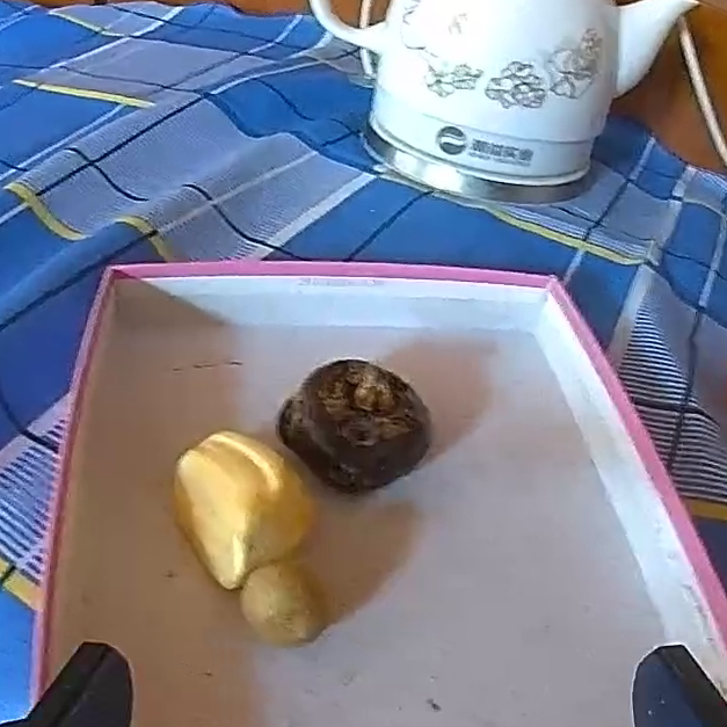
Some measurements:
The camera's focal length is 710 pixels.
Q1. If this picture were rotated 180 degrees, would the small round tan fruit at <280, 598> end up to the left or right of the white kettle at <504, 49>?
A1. Right.

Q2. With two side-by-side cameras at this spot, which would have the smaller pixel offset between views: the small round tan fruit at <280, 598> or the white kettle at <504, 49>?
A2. The white kettle.

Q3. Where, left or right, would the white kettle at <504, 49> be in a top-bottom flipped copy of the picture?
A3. Right.

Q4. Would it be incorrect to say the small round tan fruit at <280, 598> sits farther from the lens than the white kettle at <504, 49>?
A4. Yes.

